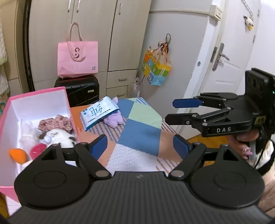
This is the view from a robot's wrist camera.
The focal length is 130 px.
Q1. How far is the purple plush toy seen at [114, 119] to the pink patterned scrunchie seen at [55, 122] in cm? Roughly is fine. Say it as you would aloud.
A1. eighteen centimetres

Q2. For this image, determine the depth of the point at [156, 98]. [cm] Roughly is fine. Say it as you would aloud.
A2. one hundred seventeen centimetres

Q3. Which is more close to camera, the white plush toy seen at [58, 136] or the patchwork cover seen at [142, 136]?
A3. the white plush toy

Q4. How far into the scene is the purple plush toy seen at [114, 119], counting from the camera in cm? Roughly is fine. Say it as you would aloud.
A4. forty centimetres

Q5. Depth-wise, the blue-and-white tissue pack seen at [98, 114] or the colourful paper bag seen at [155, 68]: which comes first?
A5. the blue-and-white tissue pack

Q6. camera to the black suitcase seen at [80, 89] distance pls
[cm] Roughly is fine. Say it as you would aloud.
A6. eighty-six centimetres

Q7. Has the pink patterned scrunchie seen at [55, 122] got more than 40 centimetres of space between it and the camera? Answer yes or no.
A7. no

